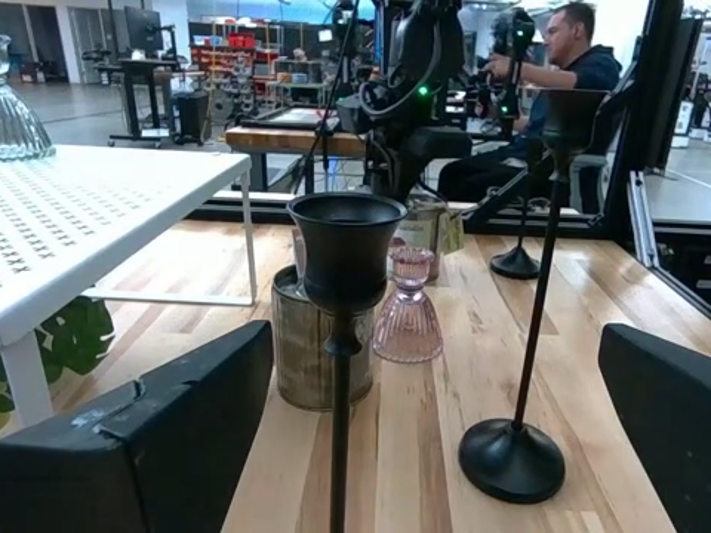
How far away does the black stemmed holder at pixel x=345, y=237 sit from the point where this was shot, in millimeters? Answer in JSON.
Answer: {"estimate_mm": 122}
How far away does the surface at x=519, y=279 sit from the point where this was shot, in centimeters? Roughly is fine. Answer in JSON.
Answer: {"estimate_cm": 58}
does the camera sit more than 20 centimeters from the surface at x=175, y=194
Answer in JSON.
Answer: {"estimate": true}
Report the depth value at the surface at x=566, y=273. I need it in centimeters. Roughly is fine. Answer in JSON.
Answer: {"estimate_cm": 60}
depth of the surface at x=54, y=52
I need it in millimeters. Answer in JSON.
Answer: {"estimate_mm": 3956}
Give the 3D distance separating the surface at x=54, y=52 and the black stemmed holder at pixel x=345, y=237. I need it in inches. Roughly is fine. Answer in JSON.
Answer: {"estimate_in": 189}
